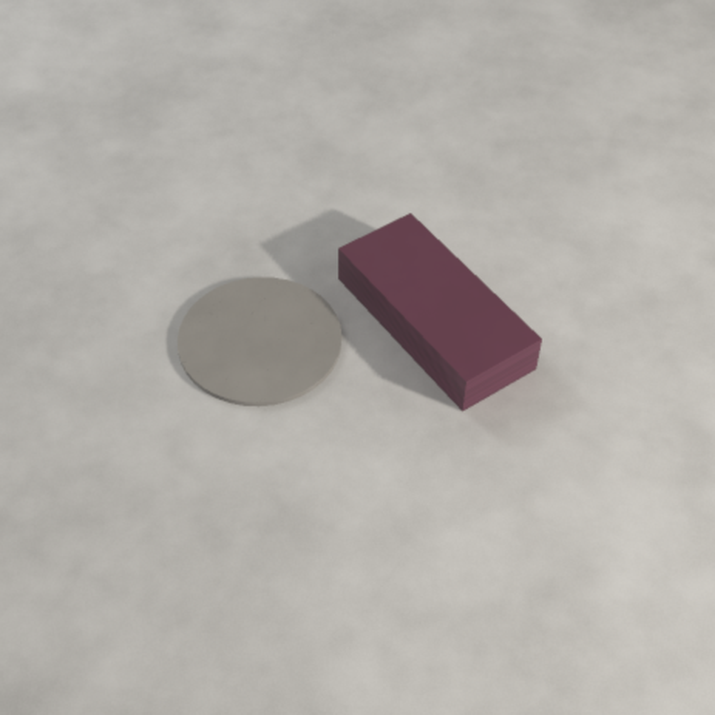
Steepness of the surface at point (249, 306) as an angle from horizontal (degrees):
0
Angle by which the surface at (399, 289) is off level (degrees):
0
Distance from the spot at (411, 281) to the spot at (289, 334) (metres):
0.08
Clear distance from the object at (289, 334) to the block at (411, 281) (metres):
0.02
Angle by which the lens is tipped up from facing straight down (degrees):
39
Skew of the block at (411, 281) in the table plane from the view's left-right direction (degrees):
55
